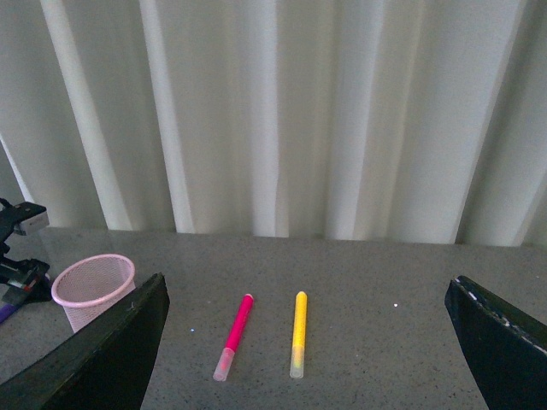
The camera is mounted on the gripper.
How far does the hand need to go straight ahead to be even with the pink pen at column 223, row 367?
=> Around 172 millimeters forward.
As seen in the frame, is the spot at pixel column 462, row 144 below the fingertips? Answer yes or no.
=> No.
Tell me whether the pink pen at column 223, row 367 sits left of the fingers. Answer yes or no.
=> yes
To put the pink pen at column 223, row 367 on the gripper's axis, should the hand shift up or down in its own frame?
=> The gripper should go down.
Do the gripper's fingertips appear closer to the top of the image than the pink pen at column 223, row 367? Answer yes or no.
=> Yes.
